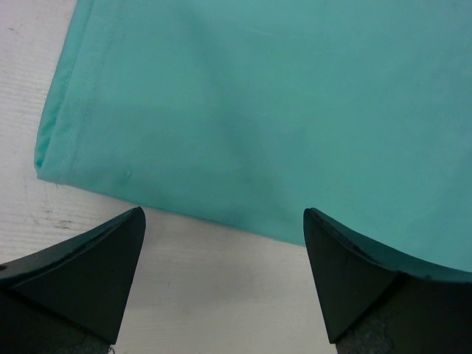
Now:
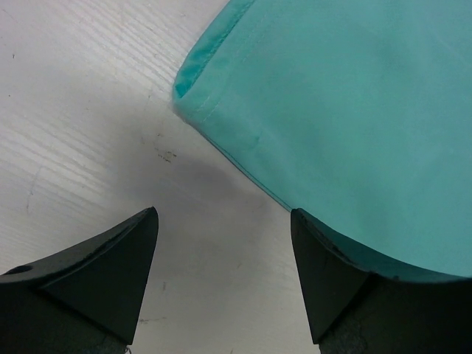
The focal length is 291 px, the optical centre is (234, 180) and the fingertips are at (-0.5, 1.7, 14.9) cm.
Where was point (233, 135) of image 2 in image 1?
[106, 180]
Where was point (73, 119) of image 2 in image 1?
out of view
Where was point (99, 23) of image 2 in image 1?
out of view
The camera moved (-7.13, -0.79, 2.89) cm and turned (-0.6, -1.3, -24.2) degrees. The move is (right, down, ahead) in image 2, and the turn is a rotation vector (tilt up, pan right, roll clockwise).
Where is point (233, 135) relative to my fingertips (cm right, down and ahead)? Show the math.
Match in image 1: (106, 180)
Lens distortion: small
Corrected for the turn = (106, 180) rotated by (0.6, 1.3, 24.2) degrees = (125, 126)
Shift in x = 125 - 233 = -108 px
Pixels from centre = 125 - 234 = -109 px
Depth = (focal length × move right - pixels from centre × move ahead) / shift = (291 × (-7.13) - (-109) × 2.89) / (-108) = (-2074.83 - (-315.01)) / (-108) = -1759.82 / (-108) = 16.3 cm
Right of the camera = (x - centre x) × depth / focal length = (233 - 234) × 16.3 / 291 = -0.1 cm
Down from the camera = (y - centre y) × depth / focal length = (135 - 180) × 16.3 / 291 = -2.5 cm
Offset = (right, down, depth) - fingertips = (-0.1, -2.5, 16.3) - (-0.5, 1.7, 14.9) = (0.4, -4.2, 1.4) cm
Between the fingers? no
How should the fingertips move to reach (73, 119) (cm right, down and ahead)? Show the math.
Match in image 1: out of view, so can't triangulate
Depth ≈ 14.6 cm
Right of the camera = (x - centre x) × depth / focal length = (73 - 234) × 14.6 / 291 = -8.1 cm
Down from the camera = (y - centre y) × depth / focal length = (119 - 180) × 14.6 / 291 = -3.1 cm
Offset = (right, down, depth) - fingertips = (-8.1, -3.1, 14.6) - (-0.5, 1.7, 14.9) = (-7.6, -4.8, -0.3) cm
Between the fingers? no
